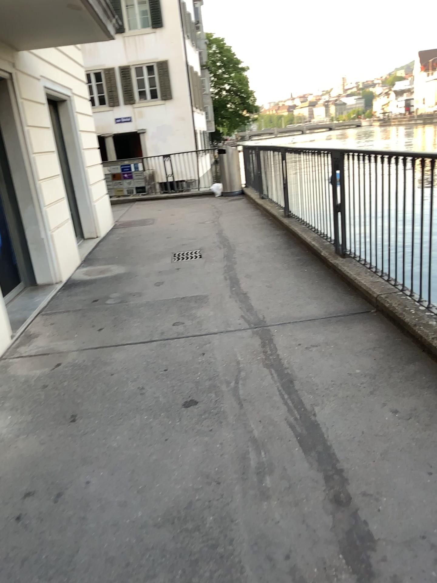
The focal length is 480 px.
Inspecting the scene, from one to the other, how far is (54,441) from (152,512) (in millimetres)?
782

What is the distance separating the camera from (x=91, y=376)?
122 inches

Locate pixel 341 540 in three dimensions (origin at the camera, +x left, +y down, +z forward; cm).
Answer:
(-42, 87, 168)

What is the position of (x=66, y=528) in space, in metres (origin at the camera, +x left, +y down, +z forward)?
(0.59, 0.92, 1.88)

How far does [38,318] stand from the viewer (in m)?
4.25

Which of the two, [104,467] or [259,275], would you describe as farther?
[259,275]

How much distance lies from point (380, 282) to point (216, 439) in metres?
1.97

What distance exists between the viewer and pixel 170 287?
15.6ft

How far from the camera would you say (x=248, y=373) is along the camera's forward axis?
115 inches

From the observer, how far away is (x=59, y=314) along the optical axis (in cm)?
431

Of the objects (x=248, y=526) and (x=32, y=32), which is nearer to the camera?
(x=248, y=526)

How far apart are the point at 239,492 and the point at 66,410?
1.22 m

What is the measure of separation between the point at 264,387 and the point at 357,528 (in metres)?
1.09

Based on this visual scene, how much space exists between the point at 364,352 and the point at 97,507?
5.87ft

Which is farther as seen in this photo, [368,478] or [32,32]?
[32,32]

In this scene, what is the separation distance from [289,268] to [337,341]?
179cm

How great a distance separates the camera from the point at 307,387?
8.79ft

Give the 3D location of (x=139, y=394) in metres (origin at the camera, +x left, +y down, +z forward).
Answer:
(0.47, 0.61, 2.81)

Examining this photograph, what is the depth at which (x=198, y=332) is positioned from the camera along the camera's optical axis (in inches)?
142

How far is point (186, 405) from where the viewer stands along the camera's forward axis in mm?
2643

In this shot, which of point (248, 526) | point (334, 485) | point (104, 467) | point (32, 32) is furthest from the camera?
point (32, 32)

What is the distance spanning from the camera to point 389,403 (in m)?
2.44

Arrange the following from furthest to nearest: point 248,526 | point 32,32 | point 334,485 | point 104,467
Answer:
point 32,32
point 104,467
point 334,485
point 248,526
